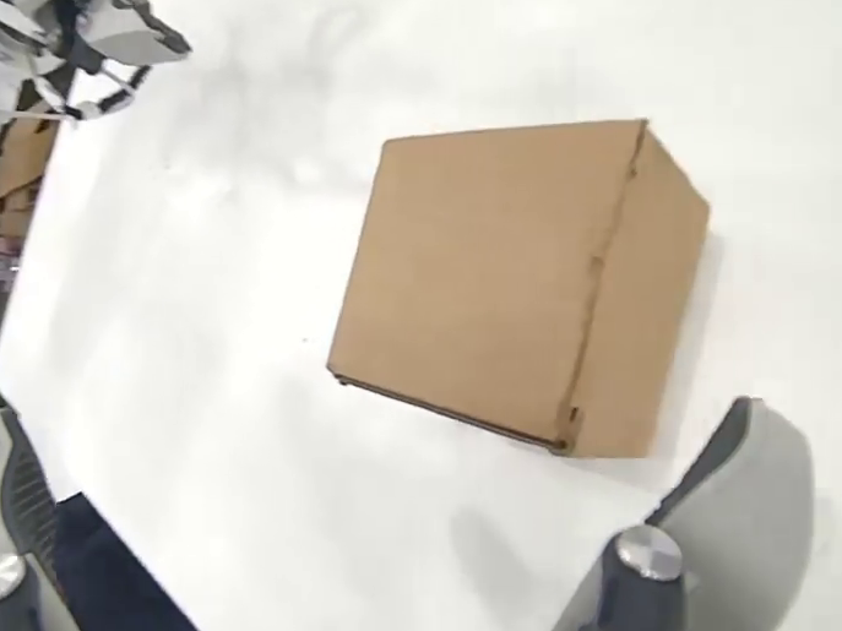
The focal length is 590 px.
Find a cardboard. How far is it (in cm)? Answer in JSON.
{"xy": [521, 279], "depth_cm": 15.1}
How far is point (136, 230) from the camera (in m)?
0.451
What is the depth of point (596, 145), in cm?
14.3
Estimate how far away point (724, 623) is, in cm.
7.2
